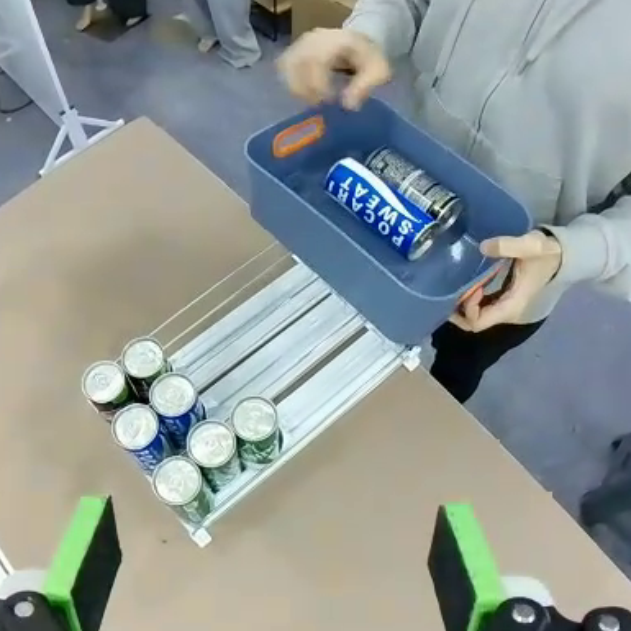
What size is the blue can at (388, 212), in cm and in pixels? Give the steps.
Real span ≈ 13.9 cm
Endpoints: (333, 166), (430, 247)
Span in pixels = √((430 − 333)² + (247 − 166)²) = 126 px
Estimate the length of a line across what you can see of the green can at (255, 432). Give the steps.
Real span ≈ 4.5 cm
Endpoints: (237, 436), (279, 427)
Span in pixels = √((279 − 237)² + (436 − 427)²) = 43 px
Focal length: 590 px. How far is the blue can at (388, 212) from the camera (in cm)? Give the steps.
Depth = focal length × real span ÷ span in pixels = 590 × 13.9 ÷ 126 = 65.1 cm
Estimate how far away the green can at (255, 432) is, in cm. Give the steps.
Depth = focal length × real span ÷ span in pixels = 590 × 4.5 ÷ 43 = 61.7 cm
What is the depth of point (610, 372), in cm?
173.6
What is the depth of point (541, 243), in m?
0.526
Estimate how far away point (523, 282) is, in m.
0.544
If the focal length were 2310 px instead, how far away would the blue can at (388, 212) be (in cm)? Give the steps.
Depth = focal length × real span ÷ span in pixels = 2310 × 13.9 ÷ 126 = 254.8 cm
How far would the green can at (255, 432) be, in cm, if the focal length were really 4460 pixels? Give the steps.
Depth = focal length × real span ÷ span in pixels = 4460 × 4.5 ÷ 43 = 466.7 cm
